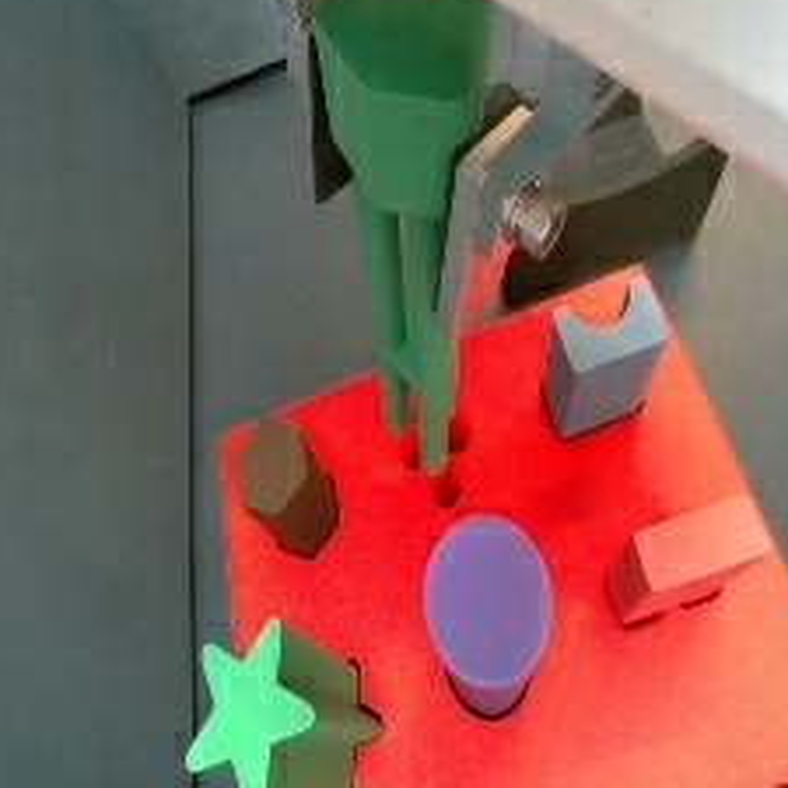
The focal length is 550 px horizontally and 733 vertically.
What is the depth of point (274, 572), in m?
0.257
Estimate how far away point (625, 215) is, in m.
0.303
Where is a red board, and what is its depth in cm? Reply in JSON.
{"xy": [723, 691], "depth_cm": 20.5}
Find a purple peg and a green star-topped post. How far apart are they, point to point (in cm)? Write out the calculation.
Purple peg: pixel (488, 590), depth ≈ 14.1 cm
Green star-topped post: pixel (285, 716), depth ≈ 13.9 cm
Gap in the image plane ≈ 5.7 cm
Depth gap = 14.1 − 13.9 = 0.2 cm
Distance = √(gap in the image plane² + depth gap²) = √(5.7² + 0.2²) = 5.7 cm
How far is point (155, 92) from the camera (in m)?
0.443
